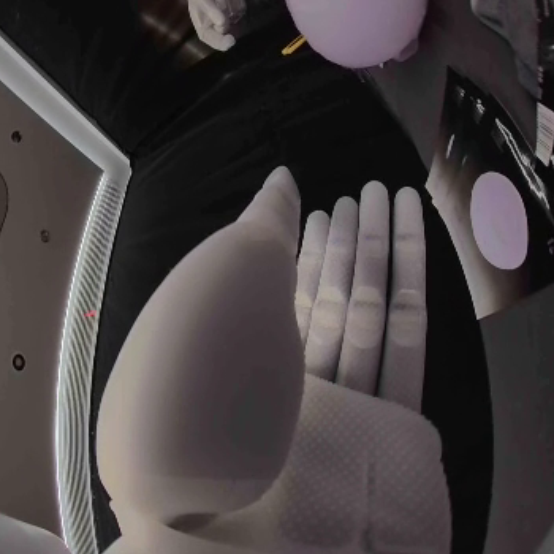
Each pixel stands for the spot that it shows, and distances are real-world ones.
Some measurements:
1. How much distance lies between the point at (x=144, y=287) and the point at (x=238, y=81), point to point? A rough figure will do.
Roughly 107 centimeters.
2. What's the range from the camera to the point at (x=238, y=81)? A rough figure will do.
Roughly 104 centimeters.
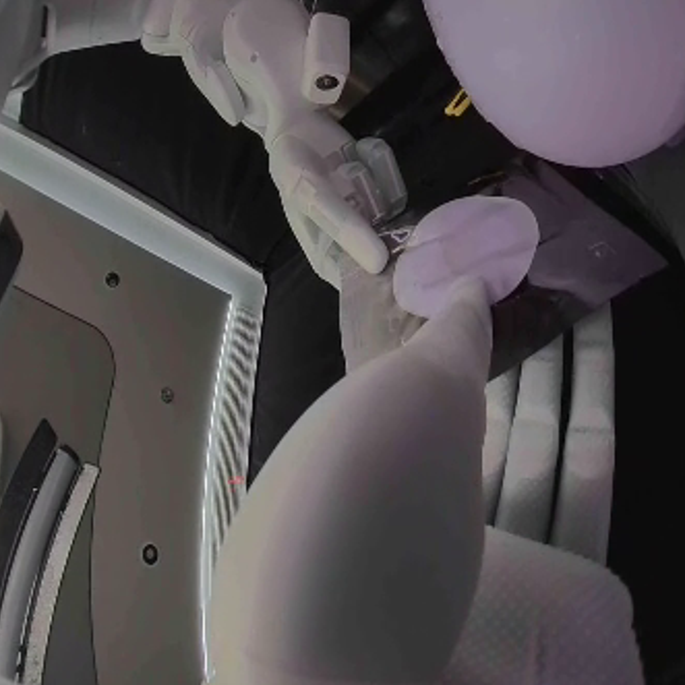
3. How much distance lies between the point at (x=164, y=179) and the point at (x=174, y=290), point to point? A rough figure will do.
Roughly 48 centimeters.
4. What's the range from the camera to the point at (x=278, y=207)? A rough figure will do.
Roughly 146 centimeters.
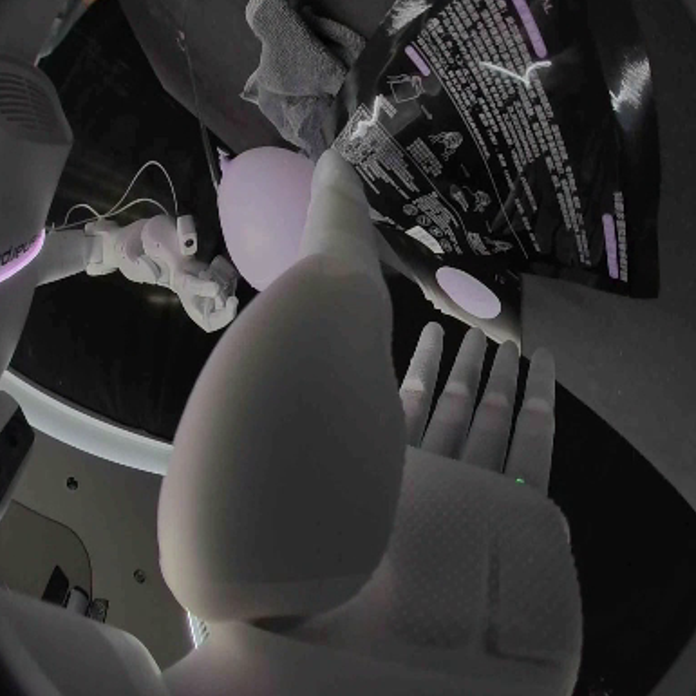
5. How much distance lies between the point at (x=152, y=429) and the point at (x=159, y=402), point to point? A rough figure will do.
Roughly 21 centimeters.
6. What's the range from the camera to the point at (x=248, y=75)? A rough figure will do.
Roughly 19 centimeters.
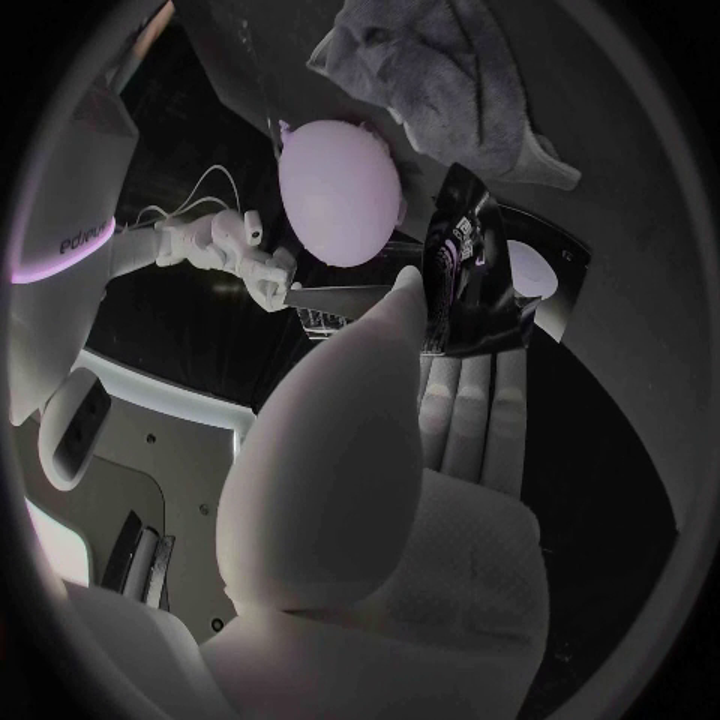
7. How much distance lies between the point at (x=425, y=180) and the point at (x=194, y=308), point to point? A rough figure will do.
Roughly 152 centimeters.
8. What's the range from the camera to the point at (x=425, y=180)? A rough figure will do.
Roughly 22 centimeters.
